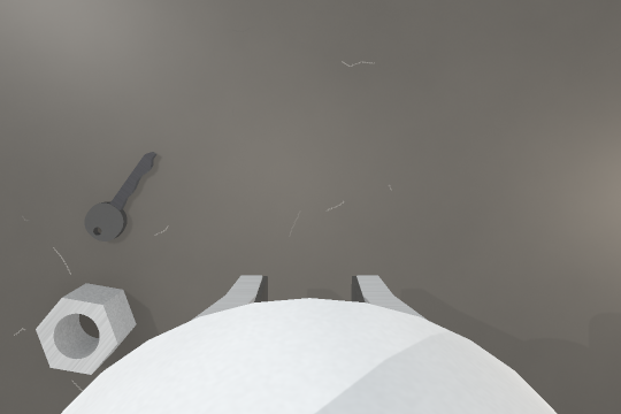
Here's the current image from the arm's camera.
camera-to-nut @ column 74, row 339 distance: 6.5 inches
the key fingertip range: 4.0 inches
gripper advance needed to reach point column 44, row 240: 1.3 inches
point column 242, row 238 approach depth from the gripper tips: 1.3 inches
